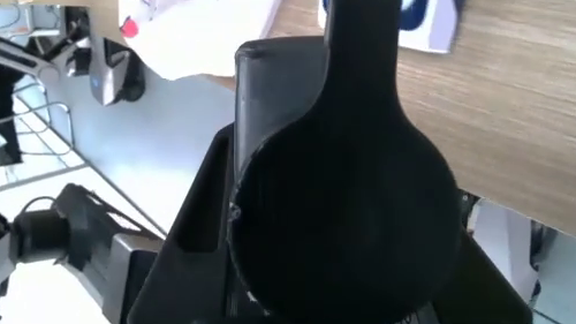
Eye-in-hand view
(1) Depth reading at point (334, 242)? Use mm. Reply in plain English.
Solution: 64 mm from the camera.
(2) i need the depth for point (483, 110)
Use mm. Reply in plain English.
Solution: 294 mm or so.
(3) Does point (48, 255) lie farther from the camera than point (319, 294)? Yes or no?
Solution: yes
